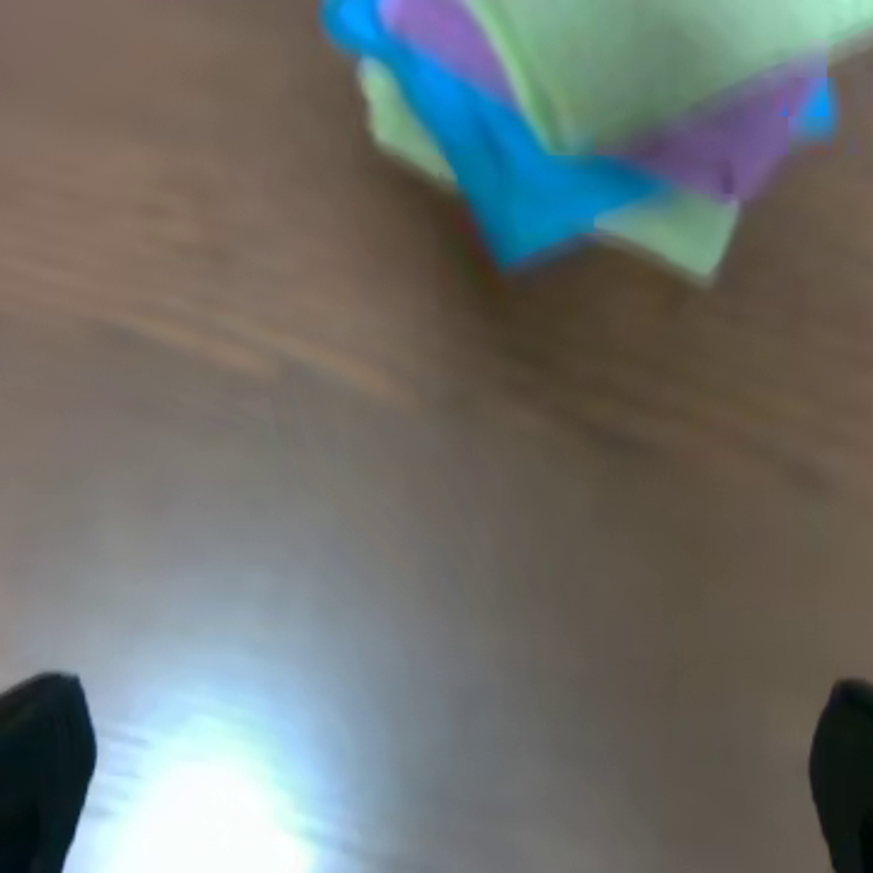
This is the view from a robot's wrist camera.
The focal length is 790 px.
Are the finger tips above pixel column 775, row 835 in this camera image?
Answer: yes
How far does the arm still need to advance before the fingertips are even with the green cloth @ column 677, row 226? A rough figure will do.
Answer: 25 cm
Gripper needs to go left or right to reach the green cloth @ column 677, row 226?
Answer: right
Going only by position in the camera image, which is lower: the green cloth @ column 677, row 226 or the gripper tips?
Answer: the gripper tips
